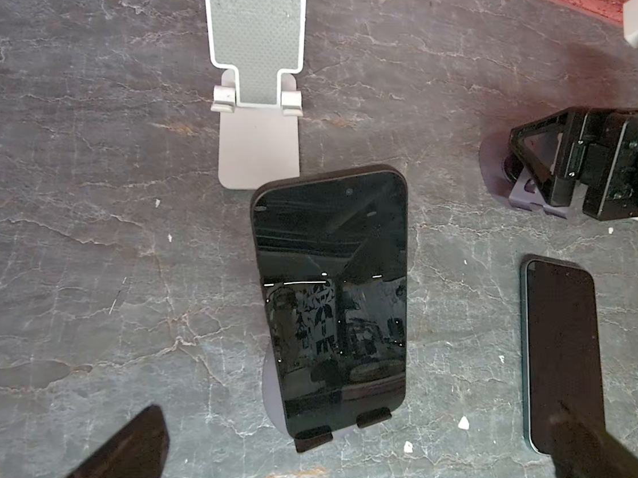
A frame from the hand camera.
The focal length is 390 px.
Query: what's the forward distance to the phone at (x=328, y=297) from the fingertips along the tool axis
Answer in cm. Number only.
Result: 8.5
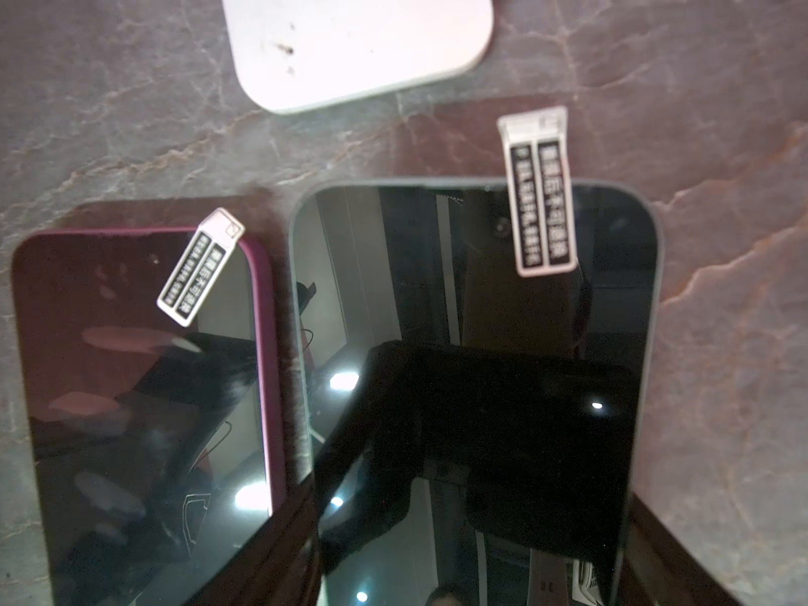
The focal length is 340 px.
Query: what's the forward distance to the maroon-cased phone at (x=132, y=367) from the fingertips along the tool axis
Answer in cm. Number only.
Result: 1.2
